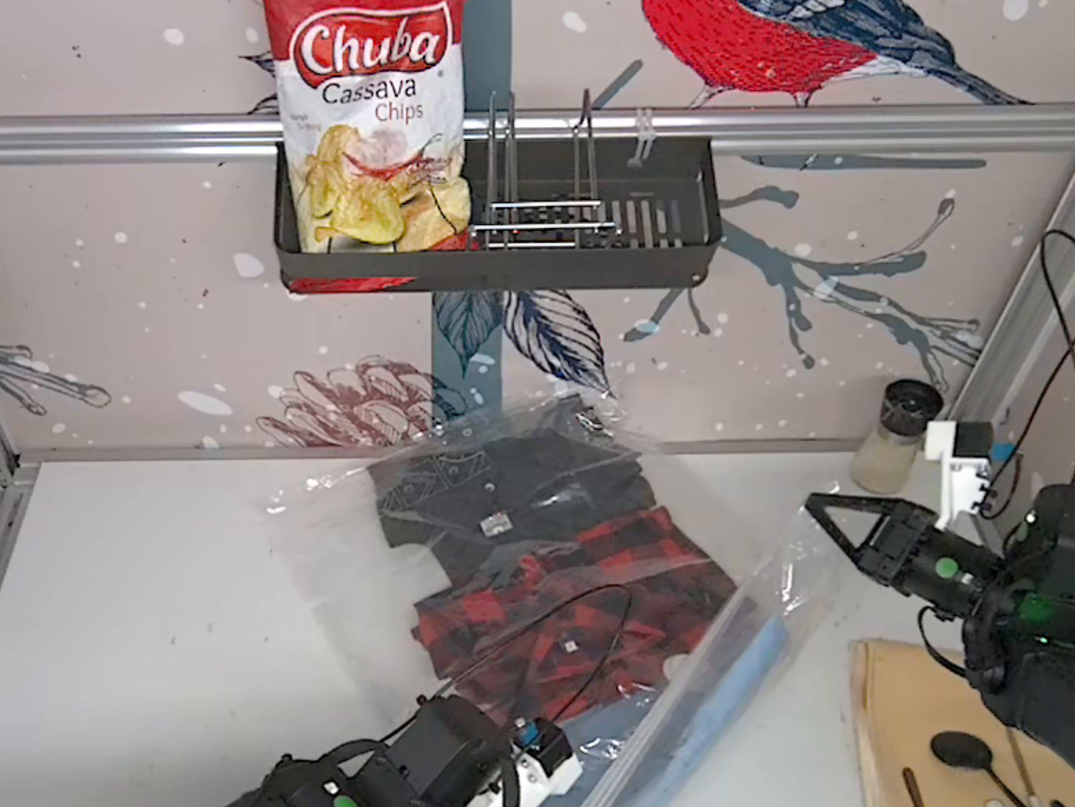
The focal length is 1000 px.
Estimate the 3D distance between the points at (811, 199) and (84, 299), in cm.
79.9
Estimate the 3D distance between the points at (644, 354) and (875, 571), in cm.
50.2
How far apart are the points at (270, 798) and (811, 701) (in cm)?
64.7
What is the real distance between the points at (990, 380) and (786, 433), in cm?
23.2
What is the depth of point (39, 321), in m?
1.15
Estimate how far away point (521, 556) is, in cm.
111.0
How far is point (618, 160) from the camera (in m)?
0.95
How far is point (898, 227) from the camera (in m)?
1.09
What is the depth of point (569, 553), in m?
1.11
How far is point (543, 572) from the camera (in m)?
1.08
